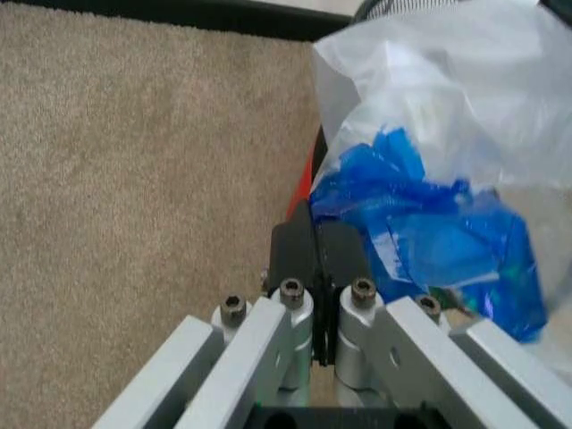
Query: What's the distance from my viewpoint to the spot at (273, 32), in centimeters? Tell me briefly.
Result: The spot at (273, 32) has a depth from the camera of 53.3 cm.
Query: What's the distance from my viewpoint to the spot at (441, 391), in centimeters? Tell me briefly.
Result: The spot at (441, 391) has a depth from the camera of 6.2 cm.
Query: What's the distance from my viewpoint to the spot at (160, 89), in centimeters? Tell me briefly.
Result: The spot at (160, 89) has a depth from the camera of 46.0 cm.
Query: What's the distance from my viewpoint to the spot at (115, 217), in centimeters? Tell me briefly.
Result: The spot at (115, 217) has a depth from the camera of 39.3 cm.
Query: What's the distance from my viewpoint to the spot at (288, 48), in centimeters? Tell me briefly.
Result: The spot at (288, 48) has a depth from the camera of 54.3 cm.
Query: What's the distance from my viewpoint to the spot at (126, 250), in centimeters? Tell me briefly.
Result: The spot at (126, 250) has a depth from the camera of 38.6 cm.
